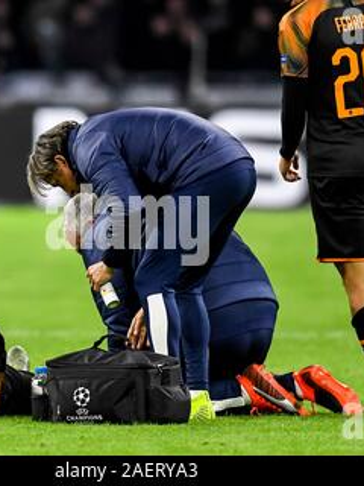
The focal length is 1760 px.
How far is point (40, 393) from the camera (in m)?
8.961
